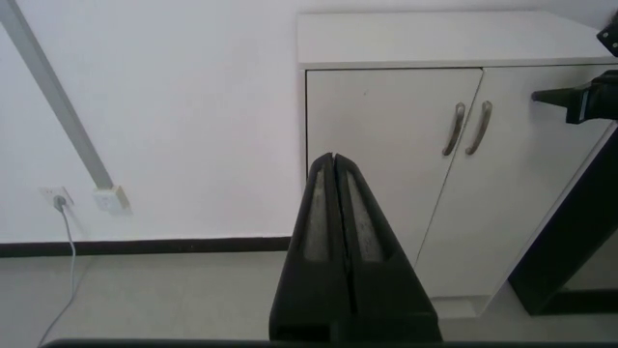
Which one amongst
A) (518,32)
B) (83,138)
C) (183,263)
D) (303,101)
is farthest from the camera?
(183,263)

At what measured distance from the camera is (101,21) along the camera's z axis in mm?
587

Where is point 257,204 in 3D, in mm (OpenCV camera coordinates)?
(-140, 75, 892)

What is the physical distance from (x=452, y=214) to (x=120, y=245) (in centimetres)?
94.8

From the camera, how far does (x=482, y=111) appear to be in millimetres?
435

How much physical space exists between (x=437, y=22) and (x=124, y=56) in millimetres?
590

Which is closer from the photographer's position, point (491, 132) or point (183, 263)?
point (491, 132)

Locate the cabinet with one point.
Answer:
[386, 164]

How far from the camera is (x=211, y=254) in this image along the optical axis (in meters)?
1.012

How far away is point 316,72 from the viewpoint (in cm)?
38.3

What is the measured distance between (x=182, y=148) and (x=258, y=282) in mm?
449

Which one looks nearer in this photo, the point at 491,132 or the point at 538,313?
the point at 491,132

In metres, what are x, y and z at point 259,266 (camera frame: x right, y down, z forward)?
(-0.148, 0.273, 0.978)

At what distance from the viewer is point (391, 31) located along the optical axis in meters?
0.486

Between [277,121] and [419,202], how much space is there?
362 millimetres

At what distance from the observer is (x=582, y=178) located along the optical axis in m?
0.670

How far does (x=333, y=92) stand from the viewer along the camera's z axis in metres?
0.401

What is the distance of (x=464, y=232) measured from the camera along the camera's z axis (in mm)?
604
